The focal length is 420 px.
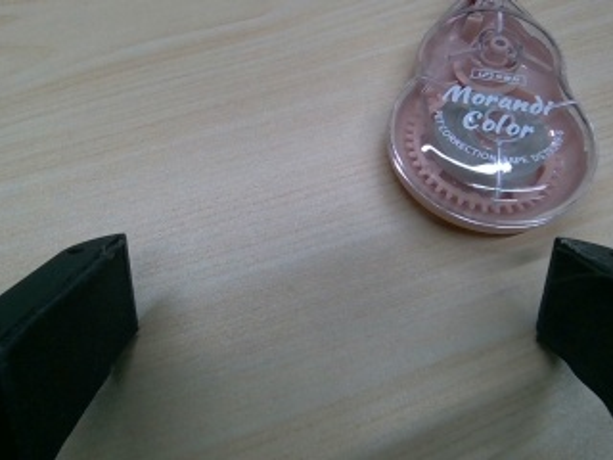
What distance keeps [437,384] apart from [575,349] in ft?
0.09

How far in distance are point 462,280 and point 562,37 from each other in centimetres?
9.9

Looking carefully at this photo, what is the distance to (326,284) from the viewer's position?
0.10 meters

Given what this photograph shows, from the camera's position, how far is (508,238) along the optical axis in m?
0.11

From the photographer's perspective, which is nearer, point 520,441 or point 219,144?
point 520,441

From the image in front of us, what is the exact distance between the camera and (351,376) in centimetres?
9.2

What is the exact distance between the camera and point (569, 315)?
78mm

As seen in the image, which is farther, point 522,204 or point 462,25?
point 462,25

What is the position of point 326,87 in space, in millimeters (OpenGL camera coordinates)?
(6, 45, -130)

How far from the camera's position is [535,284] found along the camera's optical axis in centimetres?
10.1

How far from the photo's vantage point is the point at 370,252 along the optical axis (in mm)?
105

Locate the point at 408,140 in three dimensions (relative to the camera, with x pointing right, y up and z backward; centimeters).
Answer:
(2.6, 2.3, -10.8)

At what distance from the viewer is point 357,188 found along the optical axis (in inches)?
4.47

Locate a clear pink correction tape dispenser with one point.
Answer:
(493, 135)

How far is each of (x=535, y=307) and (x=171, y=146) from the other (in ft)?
0.34

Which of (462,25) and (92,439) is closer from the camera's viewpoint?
(92,439)

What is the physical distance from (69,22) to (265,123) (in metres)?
0.09

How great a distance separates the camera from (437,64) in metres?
0.12
